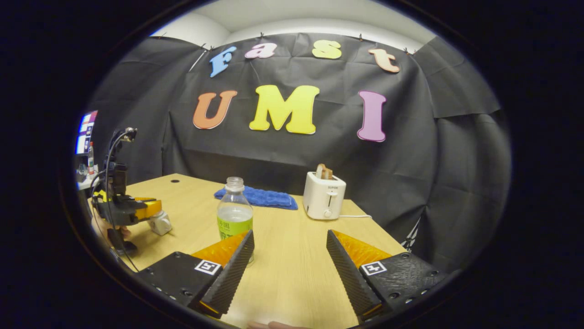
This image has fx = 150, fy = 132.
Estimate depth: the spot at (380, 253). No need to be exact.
81 millimeters
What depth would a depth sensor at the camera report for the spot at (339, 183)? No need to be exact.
477 millimeters
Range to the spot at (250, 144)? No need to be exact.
749 millimeters
